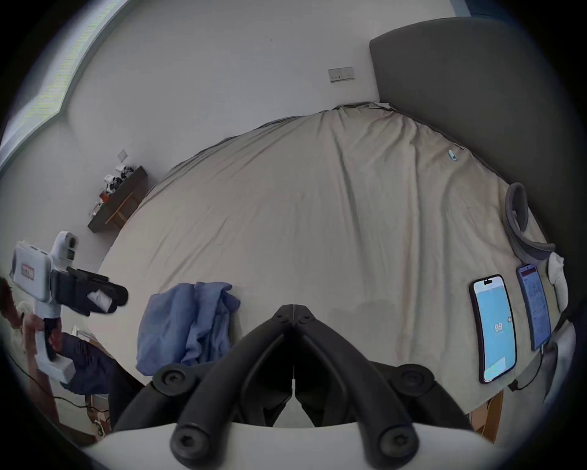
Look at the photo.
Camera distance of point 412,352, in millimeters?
151 millimeters
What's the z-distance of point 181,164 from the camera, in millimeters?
1272 millimeters
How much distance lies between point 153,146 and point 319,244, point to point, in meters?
1.832 meters
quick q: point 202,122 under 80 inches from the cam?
Yep
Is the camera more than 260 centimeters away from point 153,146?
Nope
